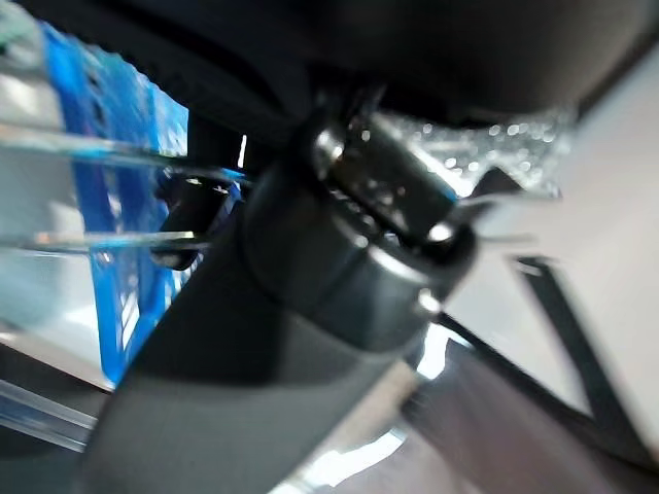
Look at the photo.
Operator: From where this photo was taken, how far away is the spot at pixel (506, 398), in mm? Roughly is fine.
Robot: 532
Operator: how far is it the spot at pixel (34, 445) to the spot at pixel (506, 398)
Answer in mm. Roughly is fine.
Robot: 732
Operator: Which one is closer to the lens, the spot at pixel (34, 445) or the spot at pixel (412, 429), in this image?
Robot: spot at pixel (34, 445)
